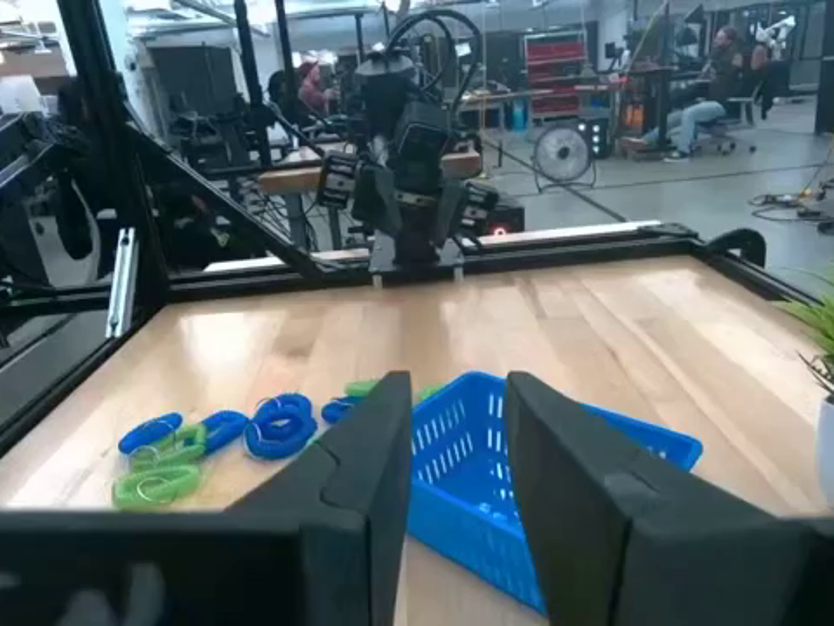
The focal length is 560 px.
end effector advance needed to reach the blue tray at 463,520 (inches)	4.6
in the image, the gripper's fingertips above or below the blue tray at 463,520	above
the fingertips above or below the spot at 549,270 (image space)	below
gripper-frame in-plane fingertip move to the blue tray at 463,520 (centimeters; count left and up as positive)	(-1.6, -13.0)
